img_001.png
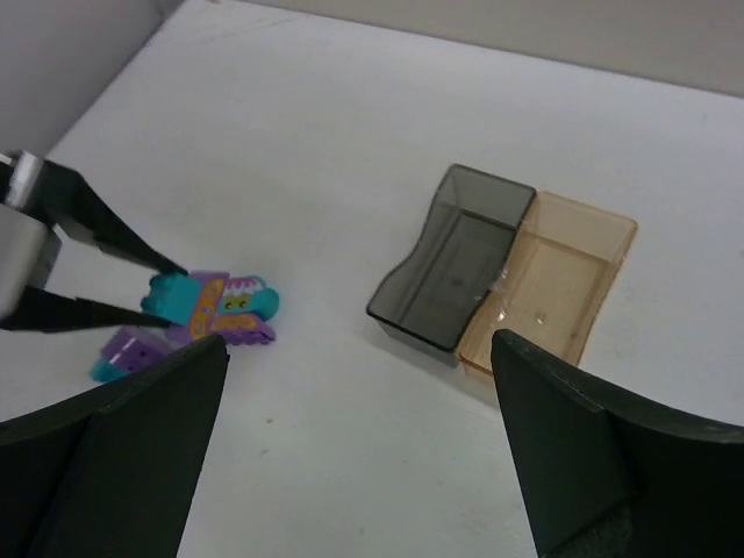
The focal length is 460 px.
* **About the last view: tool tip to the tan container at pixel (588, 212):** 28.8 cm
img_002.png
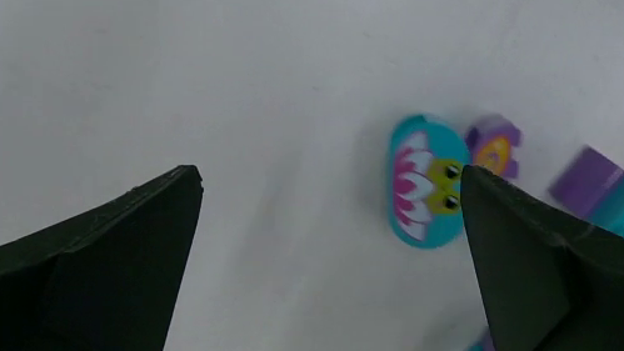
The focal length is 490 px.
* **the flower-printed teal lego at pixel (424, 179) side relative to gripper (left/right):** right
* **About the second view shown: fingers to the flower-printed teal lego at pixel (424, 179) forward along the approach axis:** 4.5 cm
